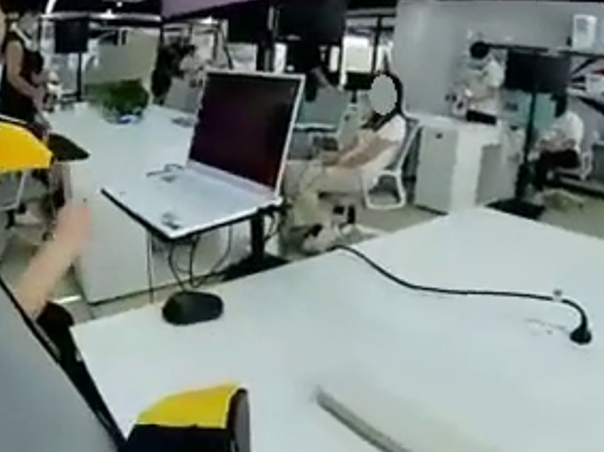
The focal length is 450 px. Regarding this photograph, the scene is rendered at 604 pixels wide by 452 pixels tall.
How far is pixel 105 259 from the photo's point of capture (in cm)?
223.6

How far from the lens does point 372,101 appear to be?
115.84 inches

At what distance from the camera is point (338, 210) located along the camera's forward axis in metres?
2.756

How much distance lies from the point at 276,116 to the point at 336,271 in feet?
1.074

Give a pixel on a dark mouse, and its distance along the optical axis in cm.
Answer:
(193, 308), 68.0 cm

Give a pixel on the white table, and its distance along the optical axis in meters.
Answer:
(570, 399), 0.470 meters

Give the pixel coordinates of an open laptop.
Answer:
(212,154)

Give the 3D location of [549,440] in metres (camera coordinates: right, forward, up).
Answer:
(0.260, 0.412, -0.252)

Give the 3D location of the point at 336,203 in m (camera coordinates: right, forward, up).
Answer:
(0.206, 2.722, 0.135)

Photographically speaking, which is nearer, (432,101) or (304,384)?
(304,384)

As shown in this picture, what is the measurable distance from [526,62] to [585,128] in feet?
6.369

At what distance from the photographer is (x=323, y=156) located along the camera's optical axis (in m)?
3.077

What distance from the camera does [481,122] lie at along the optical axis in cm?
477.8

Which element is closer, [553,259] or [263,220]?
[553,259]

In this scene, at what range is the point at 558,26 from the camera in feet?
16.850

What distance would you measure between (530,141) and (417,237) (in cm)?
378.7

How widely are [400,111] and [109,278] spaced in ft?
6.750

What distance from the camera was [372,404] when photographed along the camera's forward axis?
0.505m

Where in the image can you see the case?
[412,438]

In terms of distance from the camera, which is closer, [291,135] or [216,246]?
[291,135]

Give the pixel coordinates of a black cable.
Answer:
[453,288]

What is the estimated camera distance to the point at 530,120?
13.171ft
